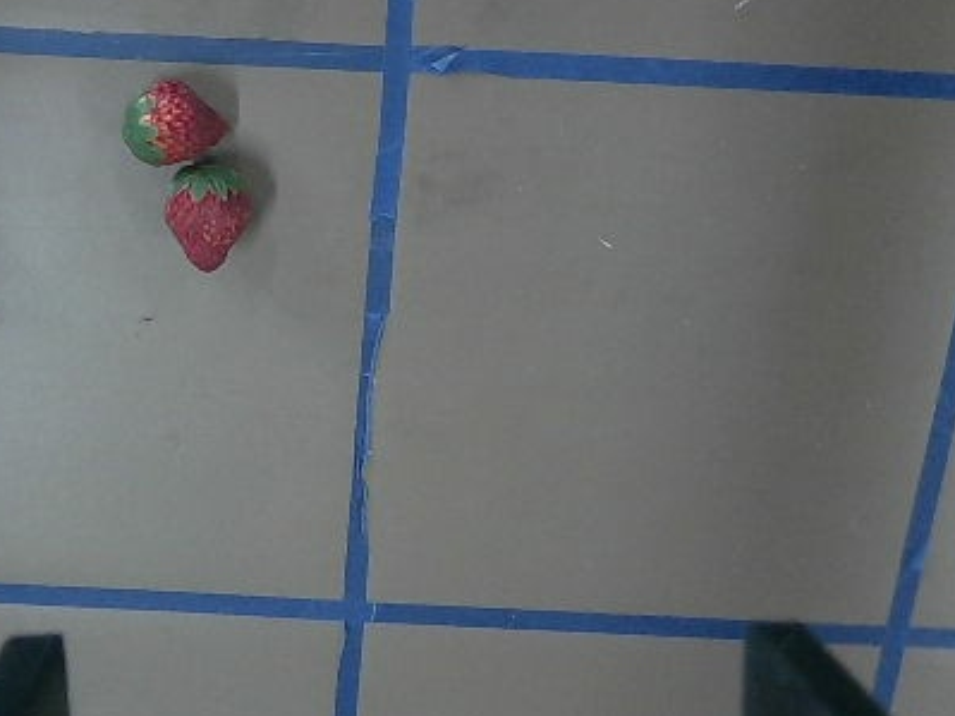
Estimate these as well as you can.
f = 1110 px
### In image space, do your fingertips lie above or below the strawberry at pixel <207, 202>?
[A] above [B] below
[B]

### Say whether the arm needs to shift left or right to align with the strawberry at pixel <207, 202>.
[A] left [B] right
[A]

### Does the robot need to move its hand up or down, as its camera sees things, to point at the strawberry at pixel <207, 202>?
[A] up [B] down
[A]

